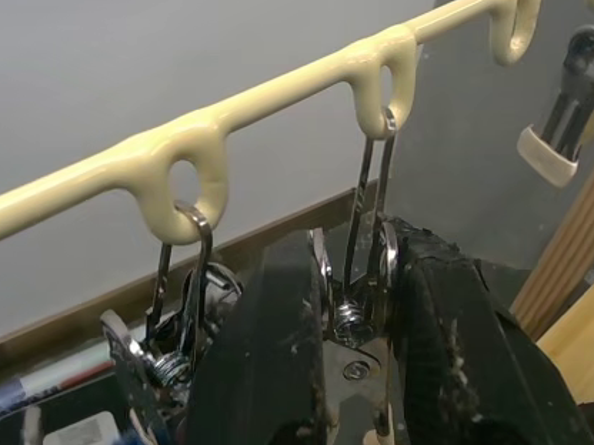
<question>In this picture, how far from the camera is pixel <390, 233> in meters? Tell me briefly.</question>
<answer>Pixel <390, 233> sits about 0.095m away.</answer>
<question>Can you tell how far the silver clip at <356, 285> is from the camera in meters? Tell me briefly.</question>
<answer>The camera is 0.099m from the silver clip at <356, 285>.</answer>
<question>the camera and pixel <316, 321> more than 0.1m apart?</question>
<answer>No</answer>
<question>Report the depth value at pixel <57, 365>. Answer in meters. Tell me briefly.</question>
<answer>Approximately 0.972m.</answer>
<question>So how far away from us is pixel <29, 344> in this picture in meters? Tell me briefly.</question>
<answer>0.959m, roughly.</answer>
